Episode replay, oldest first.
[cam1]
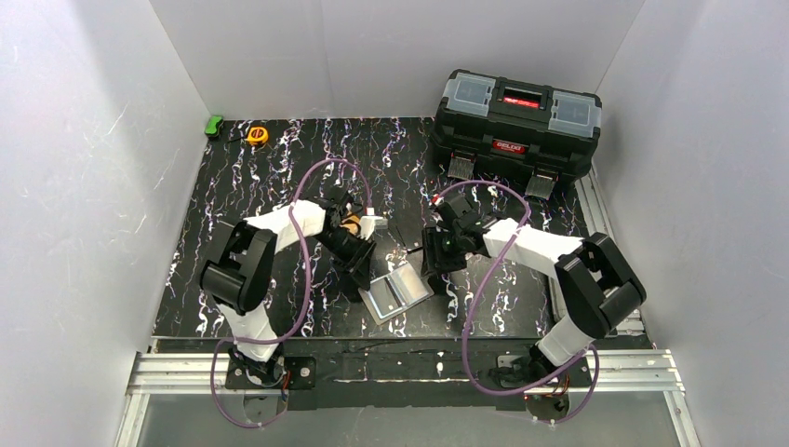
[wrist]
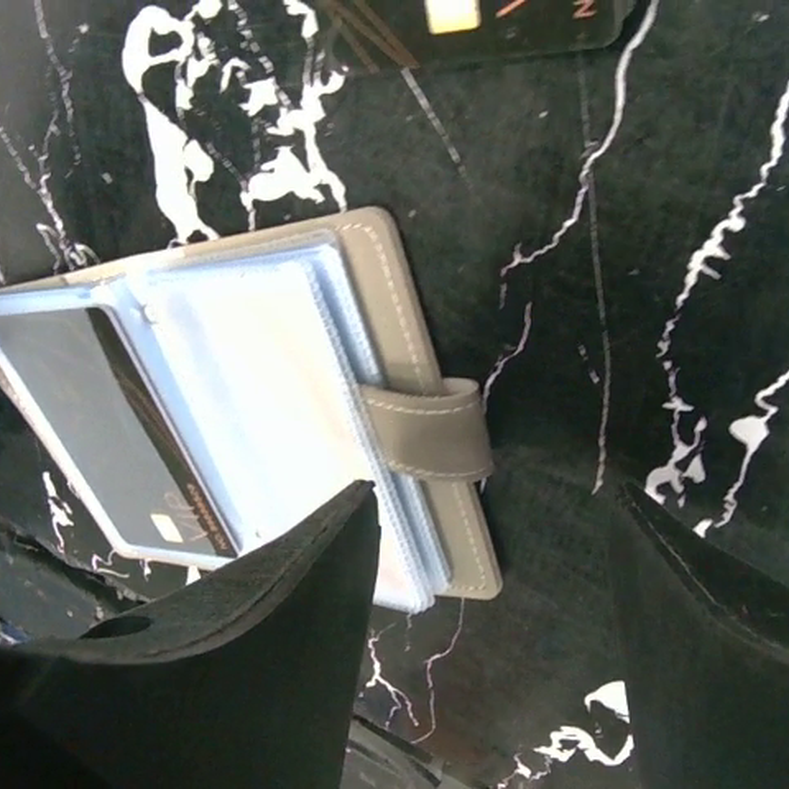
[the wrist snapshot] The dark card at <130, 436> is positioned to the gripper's left.
